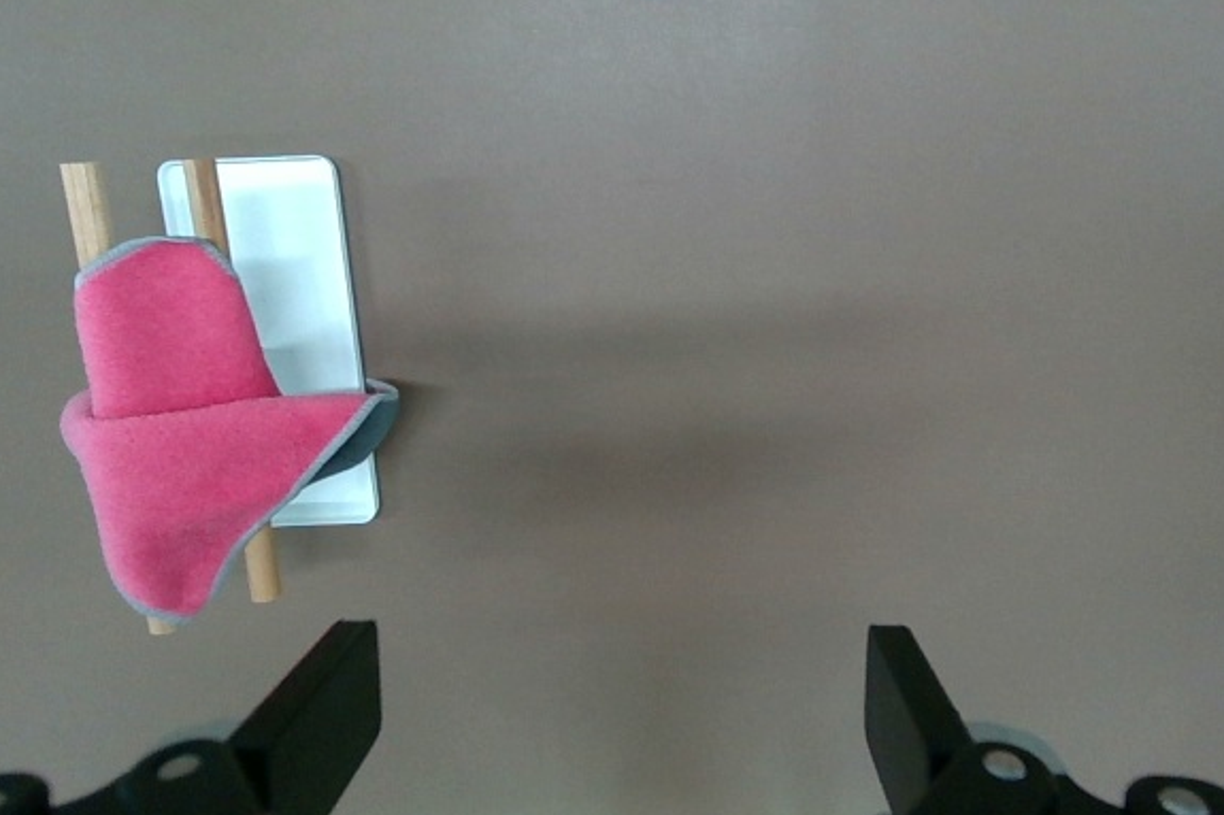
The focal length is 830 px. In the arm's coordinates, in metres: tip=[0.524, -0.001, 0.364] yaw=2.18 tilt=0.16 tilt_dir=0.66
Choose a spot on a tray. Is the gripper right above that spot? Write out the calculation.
Tray: at (282, 201)
Where the gripper would land: (657, 283)
Gap right in the picture: about -0.230 m
Gap up in the picture: about 0.059 m
Picture right, in the arm's axes = (cos(yaw), sin(yaw)) = (cos(2.18), sin(2.18)) = (-0.572, 0.820)
Picture up, in the arm's axes = (-sin(yaw), cos(yaw)) = (-0.820, -0.572)
Move = gap right * picture right + gap up * picture up = -0.230 * (-0.572, 0.820) + 0.059 * (-0.820, -0.572) = (0.083, -0.222) m
New position = tip + move = (0.524, -0.001) + (0.083, -0.222) = (0.607, -0.223) m
Distance to move = sqrt(0.083^2 + (-0.222)^2) = 0.237 m
Lined up (within 0.02 m)? 0.237 >= 0.02, so no
